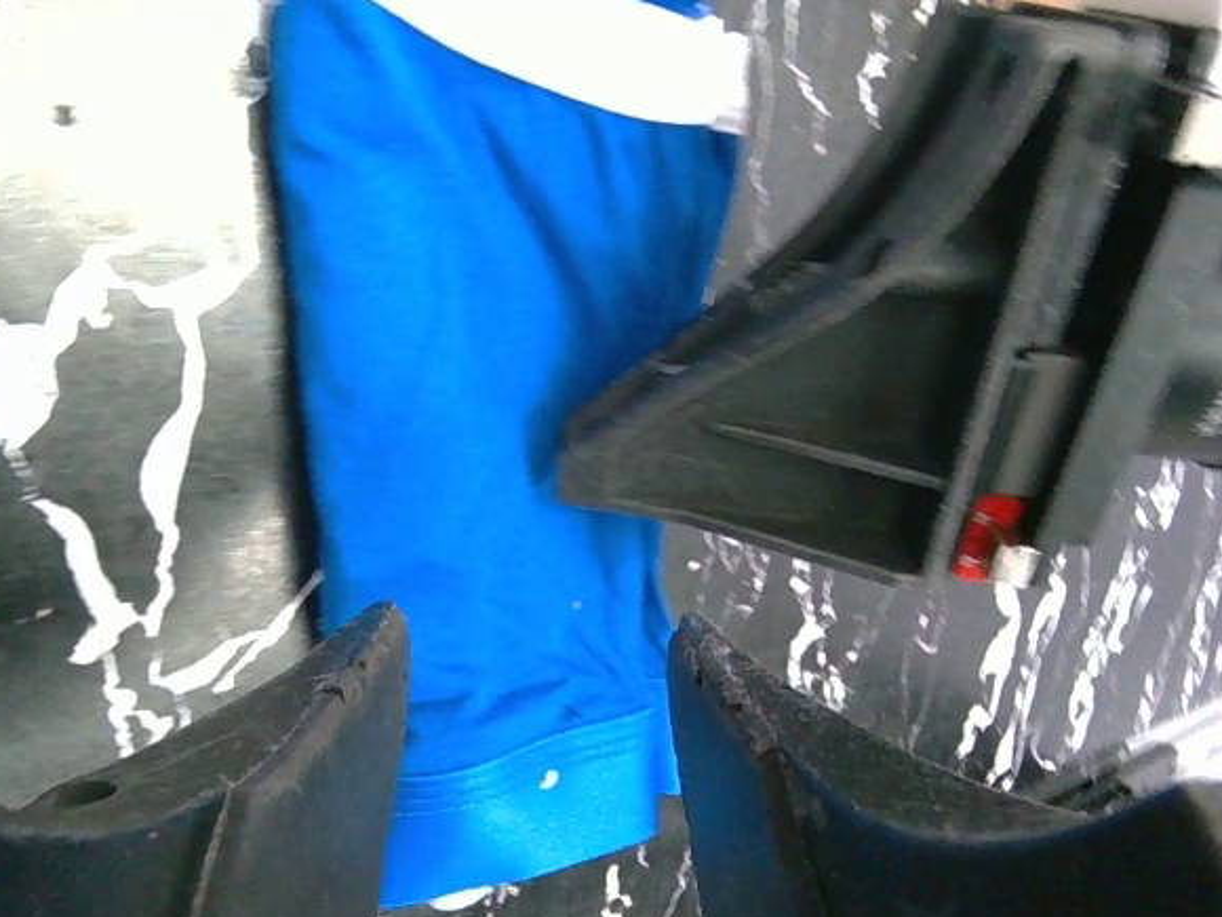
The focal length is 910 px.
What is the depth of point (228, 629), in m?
0.18
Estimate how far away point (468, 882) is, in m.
0.20
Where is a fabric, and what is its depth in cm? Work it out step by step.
Position in the image: (506, 216)
Opposite edges: (503, 72), (503, 882)
Size in the image = 882 - 72 = 810 px
Physical size ≈ 17.1 cm
Distance from the camera = focal length · physical size / size in the image = 910 · 17.1 / 810 = 19.2 cm
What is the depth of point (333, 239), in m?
0.17
